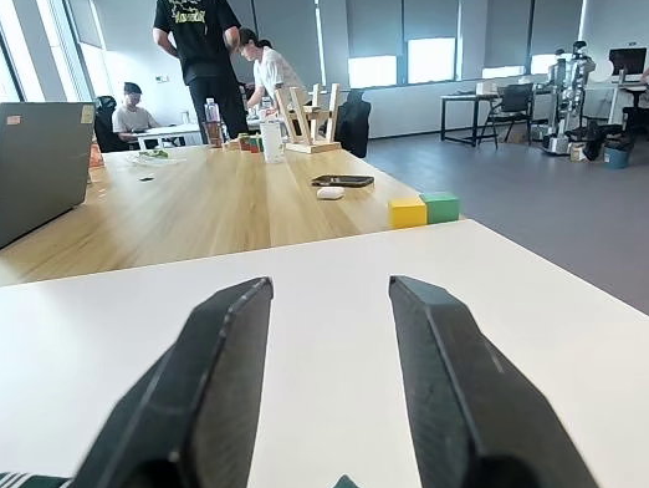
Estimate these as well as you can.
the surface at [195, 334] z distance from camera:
2.6 inches.
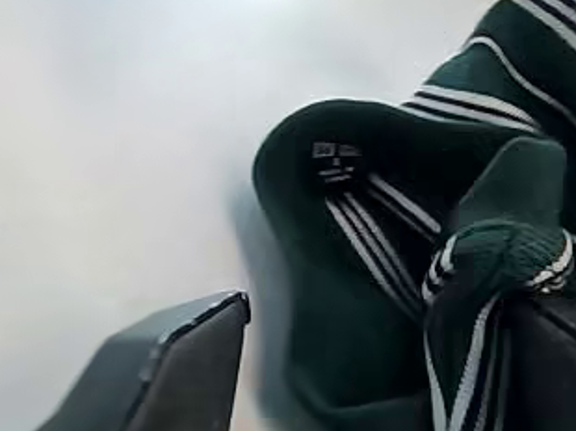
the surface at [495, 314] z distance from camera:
3.4 inches.
